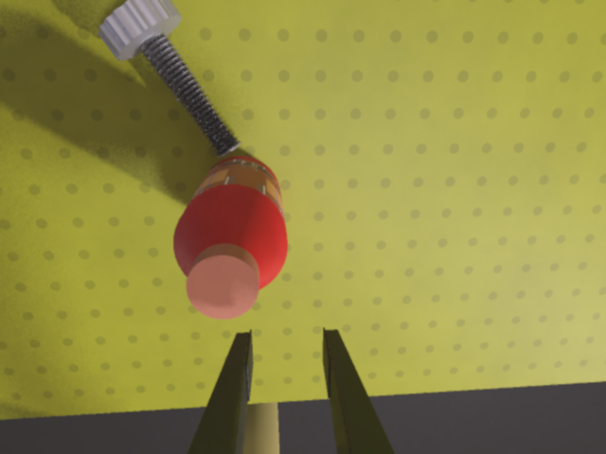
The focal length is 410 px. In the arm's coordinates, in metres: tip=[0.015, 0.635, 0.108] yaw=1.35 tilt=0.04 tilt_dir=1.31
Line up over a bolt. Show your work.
Bolt: pixel (149, 37)
Where the gripper would land: (280, 263)
Gap right in the picture ≈ -0.072 m
Gap up in the picture ≈ 0.115 m
Picture right, in the arm's axes = (cos(yaw), sin(yaw)) = (cos(1.35), sin(1.35)) = (0.219, 0.976)
Picture up, in the arm's axes = (-sin(yaw), cos(yaw)) = (-0.976, 0.219)
Move = gap right · picture right + gap up · picture up = -0.072 · (0.219, 0.976) + 0.115 · (-0.976, 0.219) = (-0.128, -0.045) m
New position = tip + move = (0.015, 0.635) + (-0.128, -0.045) = (-0.113, 0.590) m
Distance to move = √((-0.128)² + (-0.045)²) = 0.136 m
Lined up before the move (within 0.02 m)? 0.136 ≥ 0.02, so no
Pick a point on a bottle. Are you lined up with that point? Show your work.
Bottle: pixel (231, 237)
Where the gripper would land: (280, 263)
Gap right in the picture ≈ -0.022 m
Gap up in the picture ≈ 0.023 m
Picture right, in the arm's axes = (cos(yaw), sin(yaw)) = (cos(1.35), sin(1.35)) = (0.219, 0.976)
Picture up, in the arm's axes = (-sin(yaw), cos(yaw)) = (-0.976, 0.219)
Move = gap right · picture right + gap up · picture up = -0.022 · (0.219, 0.976) + 0.023 · (-0.976, 0.219) = (-0.027, -0.016) m
New position = tip + move = (0.015, 0.635) + (-0.027, -0.016) = (-0.012, 0.619) m
Distance to move = √((-0.027)² + (-0.016)²) = 0.031 m
Lined up (within 0.02 m)? 0.031 ≥ 0.02, so no
